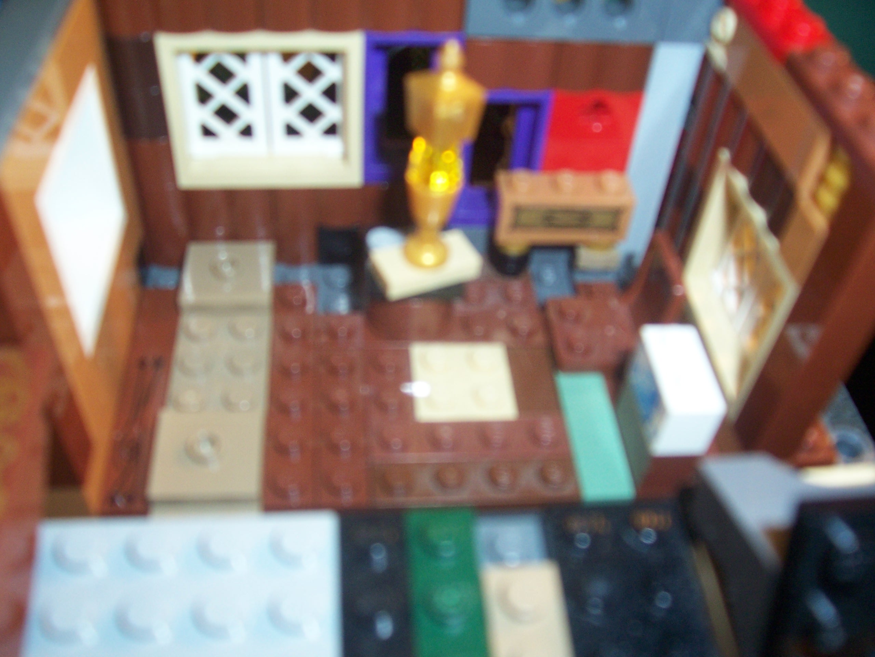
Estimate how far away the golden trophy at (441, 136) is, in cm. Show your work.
Edge pixels: (444, 43), (444, 261)
Real size ≈ 3.3 cm
Size in the image = 261 - 43 = 218 px
Focal length ≈ 860 px
Depth = focal length · real size / size in the image = 860 · 3.3 / 218 = 13.0 cm
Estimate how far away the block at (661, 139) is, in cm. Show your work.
Edge pixels: (683, 43), (622, 255)
Real size ≈ 4.2 cm
Size in the image = √((683 - 622)² + (255 - 43)²) = 221 px
Depth = focal length · real size / size in the image = 860 · 4.2 / 221 = 16.3 cm
